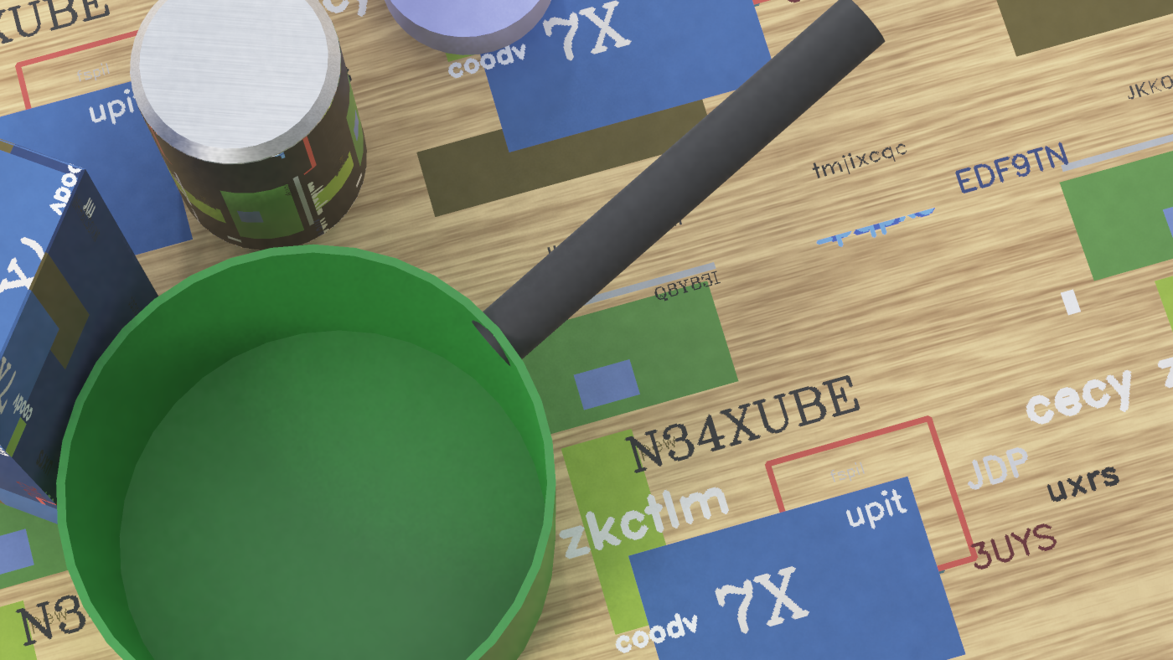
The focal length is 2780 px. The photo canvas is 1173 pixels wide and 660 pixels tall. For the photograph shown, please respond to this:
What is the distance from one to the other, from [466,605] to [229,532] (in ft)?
0.303

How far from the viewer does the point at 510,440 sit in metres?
1.041

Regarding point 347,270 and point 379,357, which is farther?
point 379,357

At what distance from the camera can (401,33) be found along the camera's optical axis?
109.0 cm

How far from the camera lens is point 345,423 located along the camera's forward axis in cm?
104.4

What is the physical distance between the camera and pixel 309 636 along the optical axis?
1.022 m

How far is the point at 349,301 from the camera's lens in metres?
1.018

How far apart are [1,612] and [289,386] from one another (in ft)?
0.444

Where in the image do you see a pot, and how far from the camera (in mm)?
(364, 427), 1043 mm

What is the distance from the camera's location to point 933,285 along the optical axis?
3.476ft

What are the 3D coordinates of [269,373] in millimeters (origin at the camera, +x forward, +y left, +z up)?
(1050, 120, -17)

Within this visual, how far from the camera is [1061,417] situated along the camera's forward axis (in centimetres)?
104.5

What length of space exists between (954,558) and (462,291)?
0.693 ft

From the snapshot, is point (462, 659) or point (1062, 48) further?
point (1062, 48)

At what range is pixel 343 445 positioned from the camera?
104.2 cm

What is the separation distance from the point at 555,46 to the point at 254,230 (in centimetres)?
14.3

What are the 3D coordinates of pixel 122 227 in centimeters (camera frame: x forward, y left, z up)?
(107.0, 17.8, 4.0)
